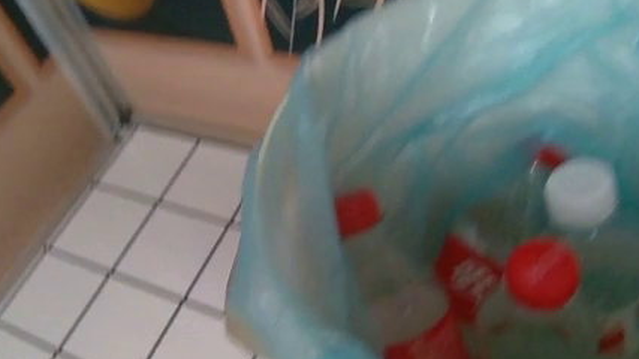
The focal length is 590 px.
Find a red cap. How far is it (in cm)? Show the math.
Pixel: (543, 264)
Edges: (517, 248), (569, 300)
Size in pixels = √((569 - 517)² + (300 - 248)²) = 74 px
Actual size ≈ 3.1 cm
Distance from the camera = focal length × actual size / size in pixels = 590 × 3.1 / 74 = 24.7 cm
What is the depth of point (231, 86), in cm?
67.8
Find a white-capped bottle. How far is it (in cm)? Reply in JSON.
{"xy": [620, 249], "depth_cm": 33.2}
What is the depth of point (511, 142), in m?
0.360
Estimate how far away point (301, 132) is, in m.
0.270
